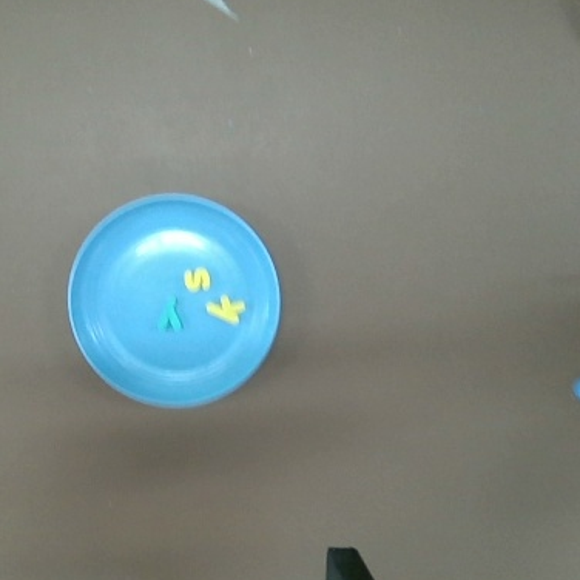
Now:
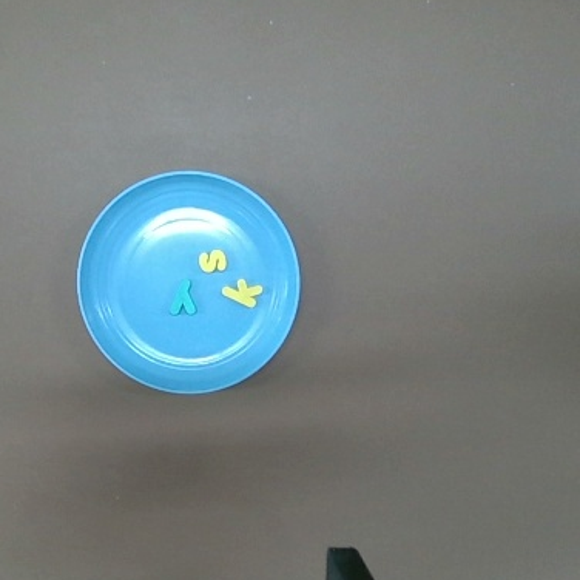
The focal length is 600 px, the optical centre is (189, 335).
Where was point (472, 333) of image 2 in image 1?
[445, 345]
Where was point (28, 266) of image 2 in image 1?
[21, 285]
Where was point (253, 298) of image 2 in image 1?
[236, 314]
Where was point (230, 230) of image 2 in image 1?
[213, 250]
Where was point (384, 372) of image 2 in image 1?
[362, 382]
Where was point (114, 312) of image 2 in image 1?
[104, 329]
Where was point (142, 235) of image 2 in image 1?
[130, 255]
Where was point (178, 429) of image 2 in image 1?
[166, 438]
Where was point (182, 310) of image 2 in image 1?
[169, 326]
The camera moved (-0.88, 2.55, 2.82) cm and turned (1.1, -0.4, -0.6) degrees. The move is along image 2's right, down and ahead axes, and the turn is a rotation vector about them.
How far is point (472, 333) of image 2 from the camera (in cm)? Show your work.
Match in image 1: (445, 345)
Lens distortion: small
Corrected for the turn = (445, 345) rotated by (-1.1, 0.4, 0.6) degrees = (450, 359)
Disparity in y = 359 - 333 = 26 px
Pixels from centre = 359 - 335 = 24 px
Depth = (focal length * move down - pixels from centre * move ahead) / disparity = (600 * 2.55 - 24 * 2.82) / 26 = (1530 - 67.68) / 26 = 1462.32 / 26 = 56.2 cm
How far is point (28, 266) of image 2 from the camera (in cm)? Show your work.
Match in image 1: (21, 285)
Lens distortion: small
Corrected for the turn = (21, 285) rotated by (-1.1, 0.4, 0.6) degrees = (26, 295)
Disparity in y = 295 - 266 = 29 px
Pixels from centre = 295 - 335 = -40 px
Depth = (focal length * move down - pixels from centre * move ahead) / disparity = (600 * 2.55 - (-40) * 2.82) / 29 = (1530 - (-112.8)) / 29 = 1642.8 / 29 = 56.6 cm
